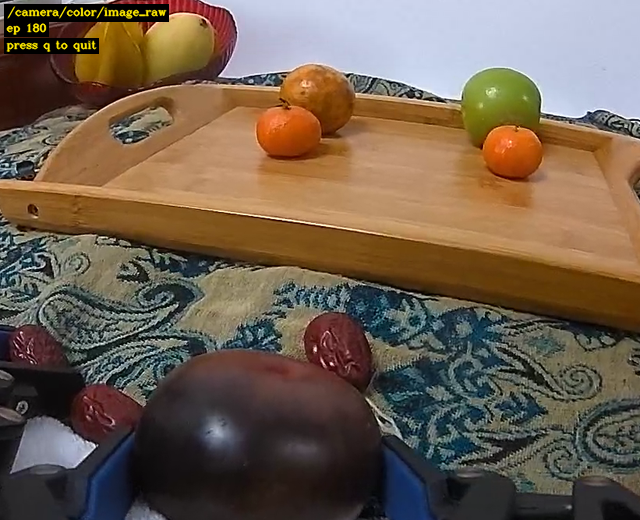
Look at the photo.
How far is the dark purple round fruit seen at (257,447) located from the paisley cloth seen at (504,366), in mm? 125
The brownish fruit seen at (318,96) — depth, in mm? 387
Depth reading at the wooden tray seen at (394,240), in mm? 232
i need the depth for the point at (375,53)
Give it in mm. 765
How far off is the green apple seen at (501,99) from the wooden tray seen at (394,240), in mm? 197
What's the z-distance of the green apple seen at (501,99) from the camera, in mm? 372
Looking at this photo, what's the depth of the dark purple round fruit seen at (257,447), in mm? 111
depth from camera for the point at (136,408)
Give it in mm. 175
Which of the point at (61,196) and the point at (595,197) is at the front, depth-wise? point at (61,196)
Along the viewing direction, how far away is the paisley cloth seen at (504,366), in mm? 207
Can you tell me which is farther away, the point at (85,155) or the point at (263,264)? point at (85,155)
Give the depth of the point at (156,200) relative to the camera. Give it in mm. 259
